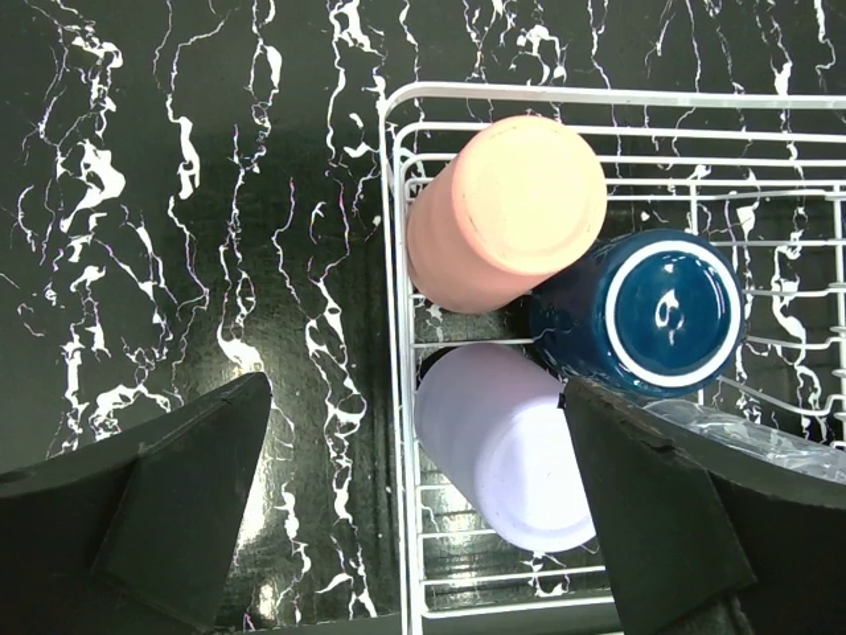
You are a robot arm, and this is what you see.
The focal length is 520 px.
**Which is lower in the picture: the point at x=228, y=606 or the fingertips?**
The point at x=228, y=606.

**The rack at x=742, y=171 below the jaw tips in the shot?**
No.

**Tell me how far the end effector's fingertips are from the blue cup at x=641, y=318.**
5.6 inches.

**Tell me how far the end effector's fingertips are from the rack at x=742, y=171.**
13.8 inches.

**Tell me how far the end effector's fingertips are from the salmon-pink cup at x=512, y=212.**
3.2 inches.

